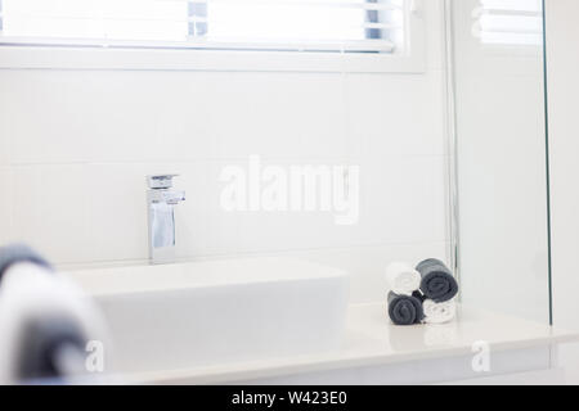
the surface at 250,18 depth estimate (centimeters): 276
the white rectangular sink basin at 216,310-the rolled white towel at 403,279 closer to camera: white rectangular sink basin
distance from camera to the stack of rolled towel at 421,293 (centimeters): 247
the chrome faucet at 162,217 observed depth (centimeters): 254
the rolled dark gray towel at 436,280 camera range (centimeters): 242
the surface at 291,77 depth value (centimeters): 271
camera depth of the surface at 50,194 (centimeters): 253
